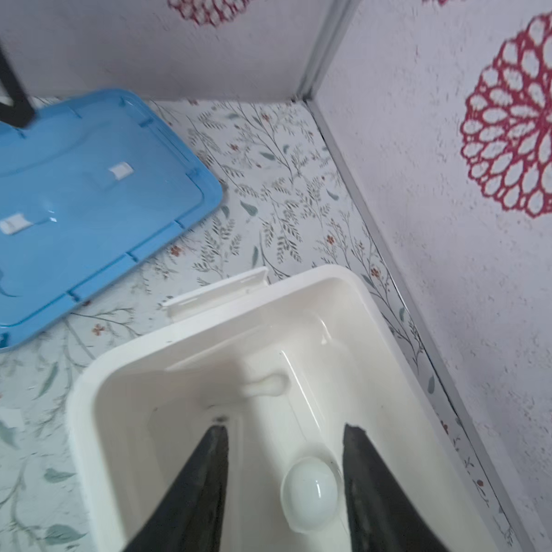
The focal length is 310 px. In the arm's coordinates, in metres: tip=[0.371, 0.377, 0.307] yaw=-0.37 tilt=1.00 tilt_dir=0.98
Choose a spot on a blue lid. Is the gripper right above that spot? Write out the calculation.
Blue lid: at (8, 217)
Going straight down, the gripper lands at: (193, 446)
Gap right in the picture ≈ -0.239 m
Gap up in the picture ≈ 0.219 m
Picture right, in the arm's axes = (cos(yaw), sin(yaw)) = (cos(-0.37), sin(-0.37)) = (0.932, -0.362)
Picture up, in the arm's axes = (-sin(yaw), cos(yaw)) = (0.362, 0.932)
Move = gap right · picture right + gap up · picture up = -0.239 · (0.932, -0.362) + 0.219 · (0.362, 0.932) = (-0.143, 0.291) m
Goal = tip + move = (0.371, 0.377) + (-0.143, 0.291) = (0.228, 0.668) m
Distance to move = √((-0.143)² + 0.291²) = 0.324 m
Lined up (within 0.02 m)? 0.324 ≥ 0.02, so no
